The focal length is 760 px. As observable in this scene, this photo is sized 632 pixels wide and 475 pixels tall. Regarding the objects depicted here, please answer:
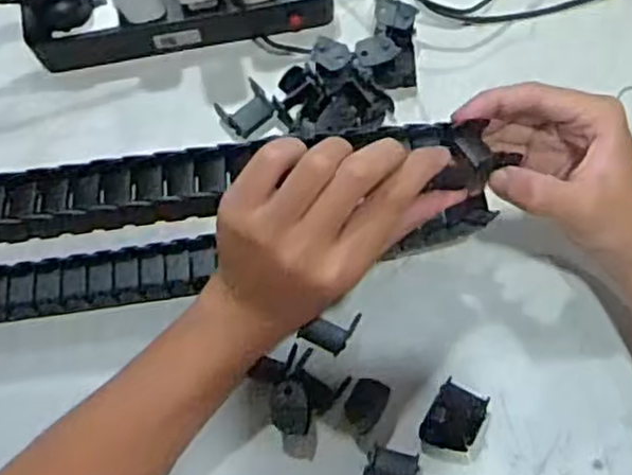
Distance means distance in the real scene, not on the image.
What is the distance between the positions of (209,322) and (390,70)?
21.7 cm

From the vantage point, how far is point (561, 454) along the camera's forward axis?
436 mm

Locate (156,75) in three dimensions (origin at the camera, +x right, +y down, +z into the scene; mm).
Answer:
(-109, -111, 528)

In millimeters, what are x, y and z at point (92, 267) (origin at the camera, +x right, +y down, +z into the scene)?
(-135, 18, 475)

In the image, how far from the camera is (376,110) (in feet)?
1.609

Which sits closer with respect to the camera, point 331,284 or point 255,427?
point 331,284

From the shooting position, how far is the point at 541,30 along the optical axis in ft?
1.723

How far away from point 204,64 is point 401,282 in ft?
0.676

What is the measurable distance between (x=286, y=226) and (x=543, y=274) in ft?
0.672

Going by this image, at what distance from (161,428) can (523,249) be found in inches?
9.47

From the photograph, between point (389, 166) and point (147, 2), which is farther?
point (147, 2)

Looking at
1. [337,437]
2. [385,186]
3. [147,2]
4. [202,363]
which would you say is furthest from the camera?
[147,2]

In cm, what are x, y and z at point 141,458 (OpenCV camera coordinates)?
(-9.2, 11.7, 41.3)

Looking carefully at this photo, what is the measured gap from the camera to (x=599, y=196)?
36.5 centimetres

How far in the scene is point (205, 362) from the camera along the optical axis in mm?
404

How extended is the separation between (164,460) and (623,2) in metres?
0.433

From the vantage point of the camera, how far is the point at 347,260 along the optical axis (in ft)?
1.111

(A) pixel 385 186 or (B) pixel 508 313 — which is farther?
(B) pixel 508 313

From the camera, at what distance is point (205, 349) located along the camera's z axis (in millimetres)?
402

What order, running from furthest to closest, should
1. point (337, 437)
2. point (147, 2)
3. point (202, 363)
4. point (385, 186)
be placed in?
point (147, 2) → point (337, 437) → point (202, 363) → point (385, 186)

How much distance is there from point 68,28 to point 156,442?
272mm

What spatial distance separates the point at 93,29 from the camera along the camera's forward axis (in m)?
0.506

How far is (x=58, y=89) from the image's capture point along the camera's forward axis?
53.1 centimetres
